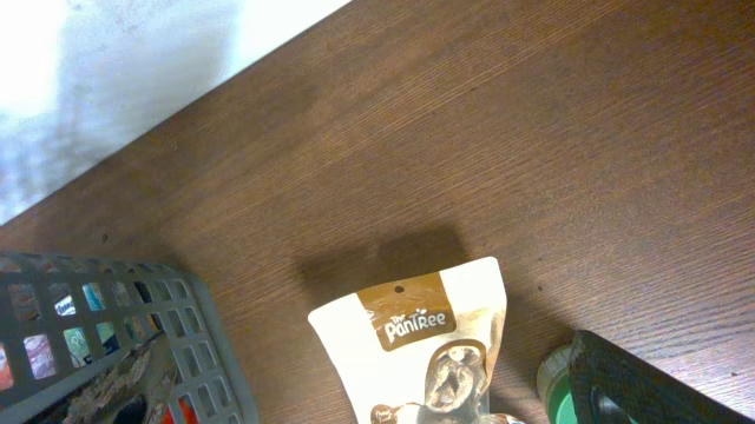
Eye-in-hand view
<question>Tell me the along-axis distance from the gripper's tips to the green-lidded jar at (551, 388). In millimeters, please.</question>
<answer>Approx. 130 millimeters.</answer>
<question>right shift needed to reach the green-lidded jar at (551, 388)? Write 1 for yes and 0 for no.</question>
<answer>1</answer>
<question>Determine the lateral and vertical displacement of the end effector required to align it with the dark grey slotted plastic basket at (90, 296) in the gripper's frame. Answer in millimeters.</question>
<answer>Left by 207 millimeters, down by 99 millimeters.</answer>
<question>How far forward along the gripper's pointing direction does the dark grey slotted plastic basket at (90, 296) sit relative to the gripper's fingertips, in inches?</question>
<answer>Approx. 5.9 inches.</answer>
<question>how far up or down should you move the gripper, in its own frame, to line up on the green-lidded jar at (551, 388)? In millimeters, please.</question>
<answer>Down by 164 millimeters.</answer>
